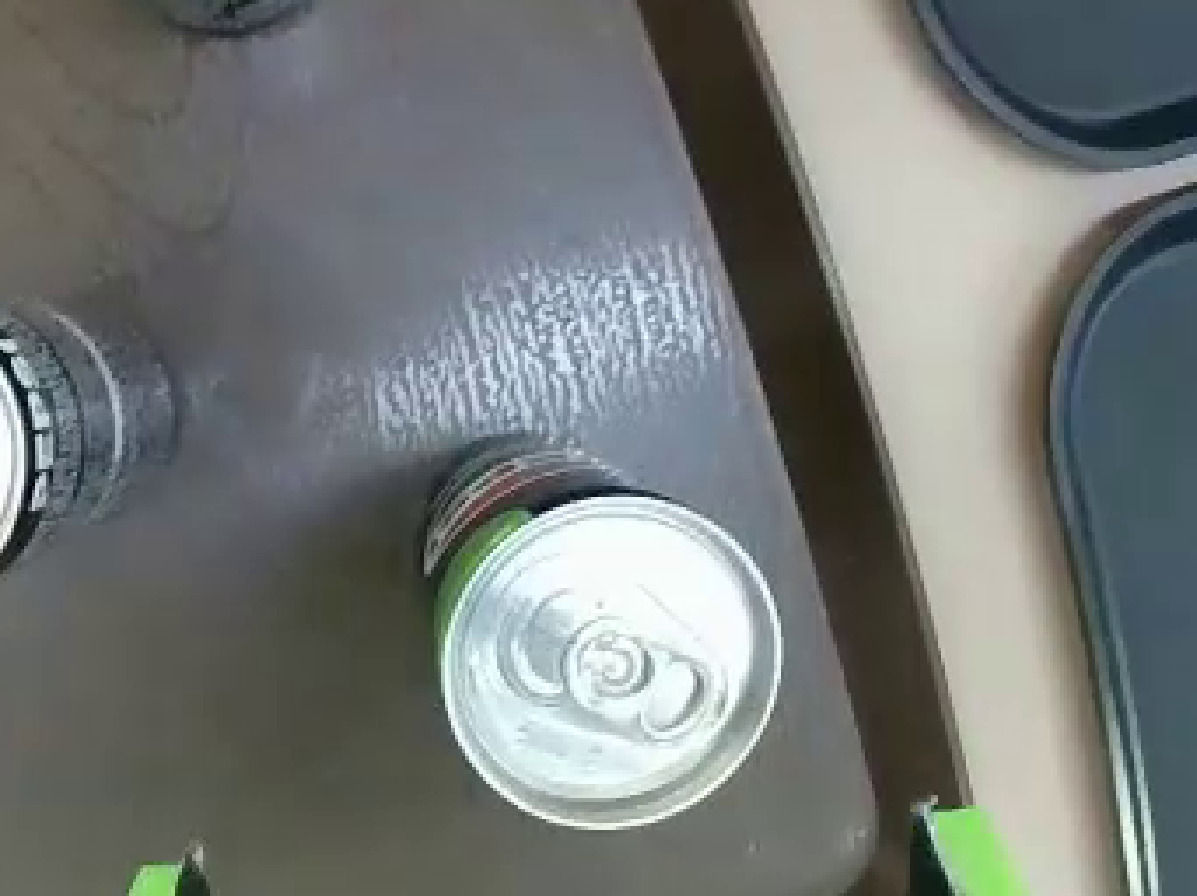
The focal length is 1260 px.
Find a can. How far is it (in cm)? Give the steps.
Location: (603, 652)
Opposite edges: (507, 794), (656, 497)
Size in pixels = sqrt((656 - 507)^2 + (794 - 497)^2) = 332 px
Physical size: about 5.0 cm
Depth = focal length * physical size / size in pixels = 1260 * 5.0 / 332 = 19.0 cm
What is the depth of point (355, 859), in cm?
31.4
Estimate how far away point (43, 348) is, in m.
0.197
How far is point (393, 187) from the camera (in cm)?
28.8
